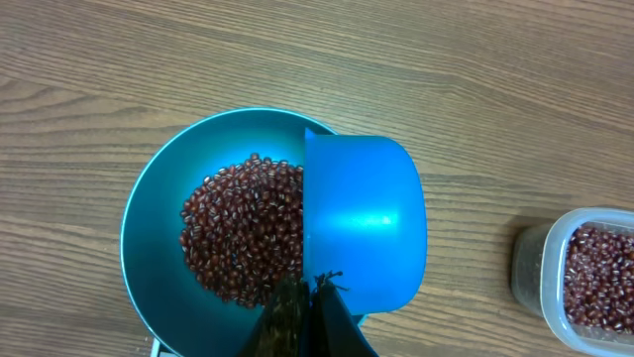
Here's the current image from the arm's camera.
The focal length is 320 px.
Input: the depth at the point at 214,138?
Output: 8.9 inches
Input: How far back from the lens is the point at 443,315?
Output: 12.3 inches
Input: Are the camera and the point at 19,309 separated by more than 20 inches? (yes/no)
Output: no
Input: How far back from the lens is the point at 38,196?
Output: 11.1 inches
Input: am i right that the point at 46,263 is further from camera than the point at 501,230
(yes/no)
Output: no
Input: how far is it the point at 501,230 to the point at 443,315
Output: 4.2 inches
